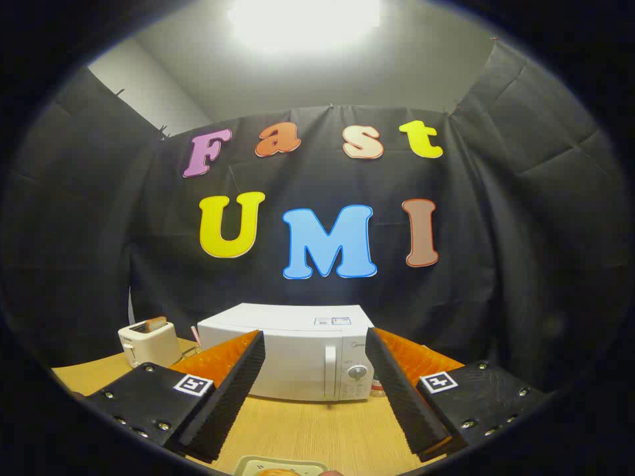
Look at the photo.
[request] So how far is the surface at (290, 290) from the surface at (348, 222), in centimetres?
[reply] Close to 37.0 centimetres.
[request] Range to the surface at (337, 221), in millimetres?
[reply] Approximately 816 millimetres.
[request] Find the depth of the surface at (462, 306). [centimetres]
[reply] Roughly 67.4 centimetres from the viewpoint.
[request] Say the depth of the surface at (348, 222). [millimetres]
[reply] It's 811 millimetres away.
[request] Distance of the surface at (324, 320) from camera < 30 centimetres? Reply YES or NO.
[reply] NO
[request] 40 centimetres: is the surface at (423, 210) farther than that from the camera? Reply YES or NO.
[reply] YES
